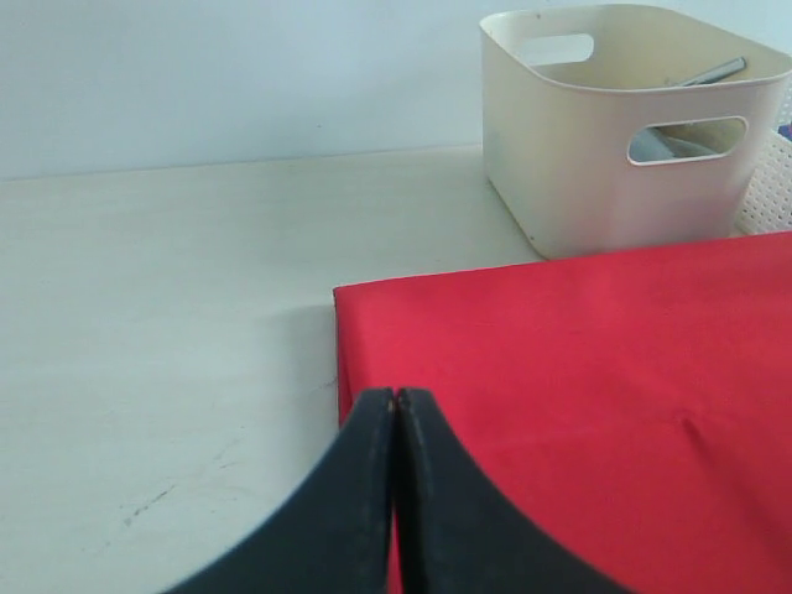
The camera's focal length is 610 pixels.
Query: how far left or right do the fingers have to go to be in line with the cloth at pixel (614, 386)
Answer in cm.
Result: It comes to 12.7 cm to the right.
Query: How much further along its pointing direction must the tool tip go to reach the level of the cloth at pixel (614, 386)? Answer in cm.
Result: I'd say 20.9 cm.
